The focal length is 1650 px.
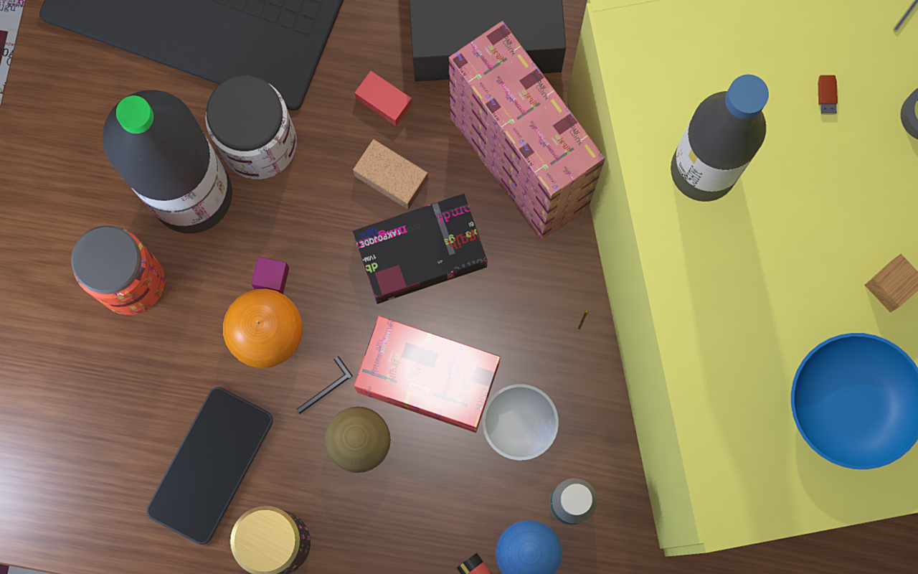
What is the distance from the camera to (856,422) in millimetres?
1416

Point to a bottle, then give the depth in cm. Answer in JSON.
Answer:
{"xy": [573, 501], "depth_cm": 160.5}

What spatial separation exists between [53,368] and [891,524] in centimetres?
88.2

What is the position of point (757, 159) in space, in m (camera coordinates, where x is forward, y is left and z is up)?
(1.460, -0.265, 0.113)

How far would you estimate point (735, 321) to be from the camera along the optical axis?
143.5cm

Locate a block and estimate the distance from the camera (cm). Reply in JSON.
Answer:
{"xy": [383, 98], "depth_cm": 174.6}

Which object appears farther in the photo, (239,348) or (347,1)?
(347,1)

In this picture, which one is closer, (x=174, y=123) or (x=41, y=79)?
(x=174, y=123)

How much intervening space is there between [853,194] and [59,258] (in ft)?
2.699

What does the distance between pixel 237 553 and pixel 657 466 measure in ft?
1.346

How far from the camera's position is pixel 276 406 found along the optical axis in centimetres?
171.3

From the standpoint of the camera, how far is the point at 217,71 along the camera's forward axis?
176.3cm

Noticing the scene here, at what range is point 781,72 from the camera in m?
1.474

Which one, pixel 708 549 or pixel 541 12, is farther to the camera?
pixel 541 12

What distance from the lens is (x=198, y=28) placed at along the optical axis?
1.771 m

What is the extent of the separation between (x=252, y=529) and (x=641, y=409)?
398 millimetres

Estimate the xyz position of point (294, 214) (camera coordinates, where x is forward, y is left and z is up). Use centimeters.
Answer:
(174.8, 17.5, 7.6)

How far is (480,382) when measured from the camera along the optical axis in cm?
165.4

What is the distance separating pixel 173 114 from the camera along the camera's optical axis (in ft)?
4.911
